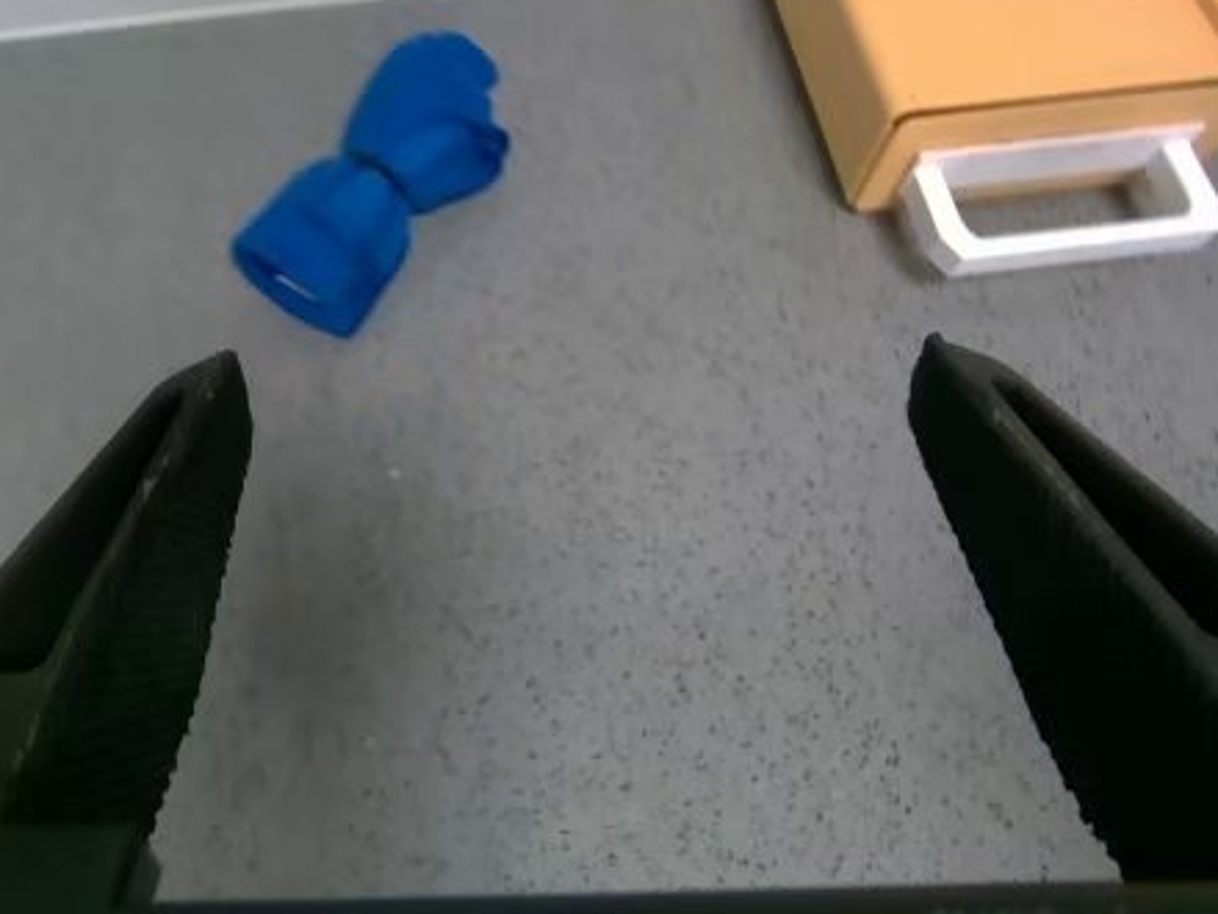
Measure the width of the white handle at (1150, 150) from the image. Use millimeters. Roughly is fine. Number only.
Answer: 63
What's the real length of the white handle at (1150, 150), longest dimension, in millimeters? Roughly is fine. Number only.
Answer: 152
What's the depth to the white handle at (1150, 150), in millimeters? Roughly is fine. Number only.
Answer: 453
